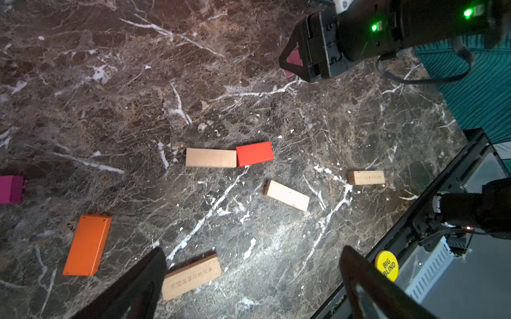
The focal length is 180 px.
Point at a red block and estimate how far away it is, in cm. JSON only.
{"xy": [254, 153], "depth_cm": 29.0}
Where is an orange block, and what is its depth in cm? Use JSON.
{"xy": [87, 246], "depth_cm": 21.0}
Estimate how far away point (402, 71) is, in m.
0.460
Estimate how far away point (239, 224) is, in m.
0.278
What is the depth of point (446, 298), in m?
0.359
